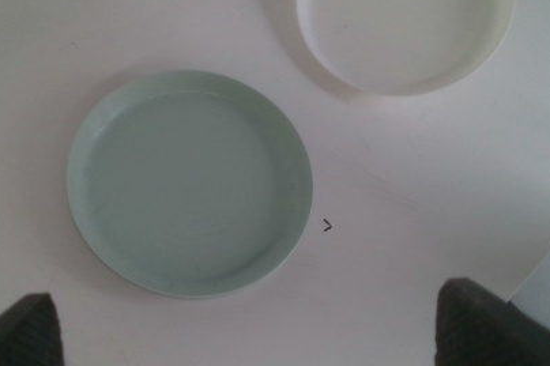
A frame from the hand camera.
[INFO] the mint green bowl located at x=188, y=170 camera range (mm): 496
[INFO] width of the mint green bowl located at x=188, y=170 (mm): 188
